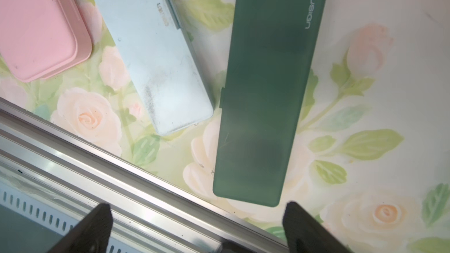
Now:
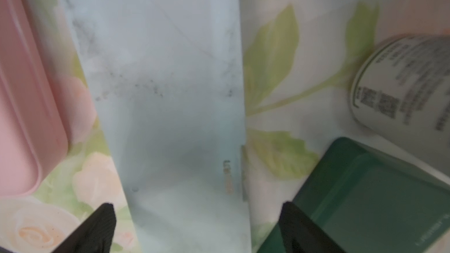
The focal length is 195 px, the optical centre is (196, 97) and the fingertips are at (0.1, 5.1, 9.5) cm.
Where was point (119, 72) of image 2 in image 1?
out of view
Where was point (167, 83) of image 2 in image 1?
out of view
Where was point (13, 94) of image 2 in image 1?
[60, 2]
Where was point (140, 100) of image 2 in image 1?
out of view
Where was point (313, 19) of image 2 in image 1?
out of view
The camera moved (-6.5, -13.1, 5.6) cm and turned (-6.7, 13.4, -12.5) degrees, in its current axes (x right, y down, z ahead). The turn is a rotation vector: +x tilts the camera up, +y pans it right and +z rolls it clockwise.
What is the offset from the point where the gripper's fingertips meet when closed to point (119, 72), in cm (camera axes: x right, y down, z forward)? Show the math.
In image 1: out of view, so can't triangulate
Estimated depth ≈ 8.1 cm
Right of the camera = (x - centre x) · depth / focal length = (119 - 196) · 8.1 / 195 = -3.2 cm
Down from the camera = (y - centre y) · depth / focal length = (72 - 97) · 8.1 / 195 = -1.0 cm
Offset = (right, down, depth) - fingertips = (-3.2, -1.0, 8.1) - (0.1, 5.1, 9.5) = (-3.3, -6.1, -1.4) cm
Between the fingers? no
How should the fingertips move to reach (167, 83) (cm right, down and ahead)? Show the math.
In image 1: out of view, so can't triangulate
Estimated depth ≈ 8.2 cm
Right of the camera = (x - centre x) · depth / focal length = (167 - 196) · 8.2 / 195 = -1.2 cm
Down from the camera = (y - centre y) · depth / focal length = (83 - 97) · 8.2 / 195 = -0.6 cm
Offset = (right, down, depth) - fingertips = (-1.2, -0.6, 8.2) - (0.1, 5.1, 9.5) = (-1.3, -5.7, -1.3) cm
Between the fingers? no
